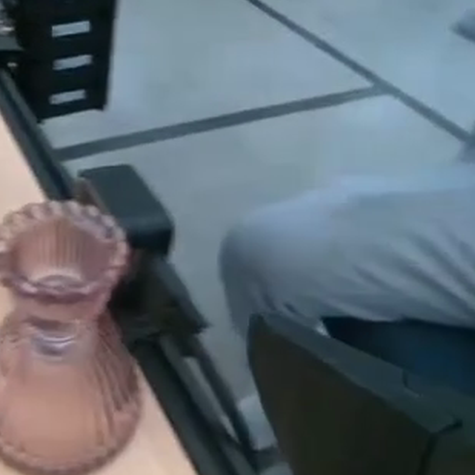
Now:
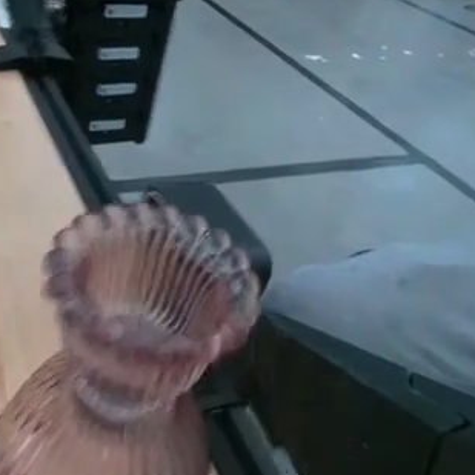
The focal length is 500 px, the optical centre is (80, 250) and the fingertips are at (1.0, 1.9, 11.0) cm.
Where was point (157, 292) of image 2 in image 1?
[69, 262]
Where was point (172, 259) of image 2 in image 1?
[79, 235]
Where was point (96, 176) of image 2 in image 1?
[48, 155]
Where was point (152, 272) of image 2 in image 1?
[66, 245]
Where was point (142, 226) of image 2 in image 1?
[56, 217]
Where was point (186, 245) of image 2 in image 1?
[86, 226]
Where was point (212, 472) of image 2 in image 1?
[143, 381]
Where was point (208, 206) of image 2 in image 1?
[123, 189]
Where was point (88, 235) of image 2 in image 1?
[18, 228]
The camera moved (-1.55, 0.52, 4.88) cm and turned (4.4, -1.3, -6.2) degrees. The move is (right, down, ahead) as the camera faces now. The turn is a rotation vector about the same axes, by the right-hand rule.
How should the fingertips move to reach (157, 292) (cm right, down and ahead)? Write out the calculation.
Same point in image 1: (69, 262)
Lens distortion: small
Without the rotation = (69, 262) rotated by (-4.4, 1.3, 6.2) degrees = (77, 300)
Parallax in x = 77 − 157 = -80 px
Pixels from centre = 77 − 80 = -3 px
Depth = (focal length × move right − pixels from centre × move ahead) / parallax = (500 × (-1.55) − (-3) × 4.88) / (-80) = (-775 − (-14.64)) / (-80) = -760.36 / (-80) = 9.5 cm
Right of the camera = (x − centre x) × depth / focal length = (157 − 80) × 9.5 / 500 = 1.5 cm
Down from the camera = (y − centre y) × depth / focal length = (292 − 250) × 9.5 / 500 = 0.8 cm
From the fingertips = (right, down, depth) − fingertips = (1.5, 0.8, 9.5) − (1.0, 1.9, 11.0) = (0.5, -1.1, -1.5) cm
Between the fingers? maybe
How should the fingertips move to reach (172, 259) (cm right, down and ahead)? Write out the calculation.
Same point in image 1: (79, 235)
Lens distortion: small
Without the rotation = (79, 235) rotated by (-4.4, 1.3, 6.2) degrees = (90, 274)
Parallax in x = 90 − 172 = -82 px
Pixels from centre = 90 − 80 = 10 px
Depth = (focal length × move right − pixels from centre × move ahead) / parallax = (500 × (-1.55) − 10 × 4.88) / (-82) = (-775 − 48.8) / (-82) = -823.8 / (-82) = 10.0 cm
Right of the camera = (x − centre x) × depth / focal length = (172 − 80) × 10.0 / 500 = 1.8 cm
Down from the camera = (y − centre y) × depth / focal length = (259 − 250) × 10.0 / 500 = 0.2 cm
From the fingertips = (right, down, depth) − fingertips = (1.8, 0.2, 10.0) − (1.0, 1.9, 11.0) = (0.8, -1.7, -1.0) cm
Between the fingers? no
